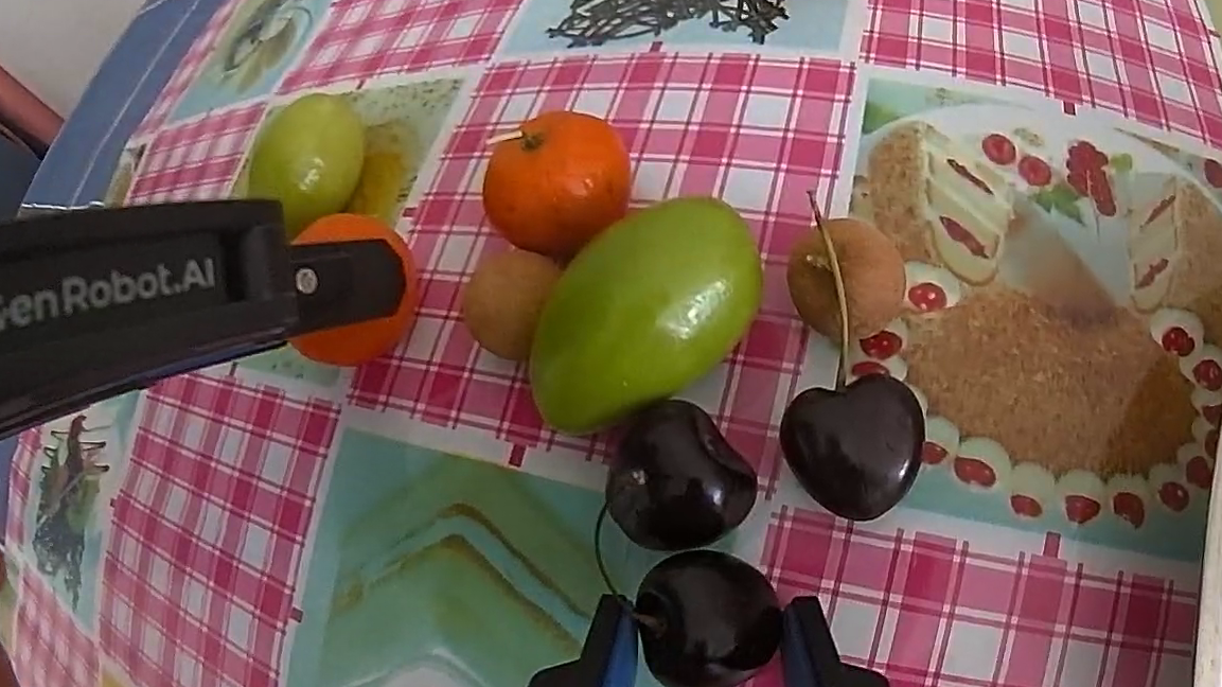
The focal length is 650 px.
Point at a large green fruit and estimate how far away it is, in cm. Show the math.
Location: (650, 305)
Edge pixels: (531, 382), (753, 237)
Apparent span = √((753 − 531)² + (382 − 237)²) = 265 px
Physical span ≈ 5.2 cm
Distance from the camera = focal length × physical span / apparent span = 650 × 5.2 / 265 = 12.8 cm
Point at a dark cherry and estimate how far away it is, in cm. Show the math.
Location: (679, 488)
Edge pixels: (627, 427), (720, 538)
Apparent span = √((720 − 627)² + (538 − 427)²) = 145 px
Physical span ≈ 2.7 cm
Distance from the camera = focal length × physical span / apparent span = 650 × 2.7 / 145 = 12.1 cm
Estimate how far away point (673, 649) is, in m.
0.112
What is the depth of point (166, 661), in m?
0.159
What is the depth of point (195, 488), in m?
0.171
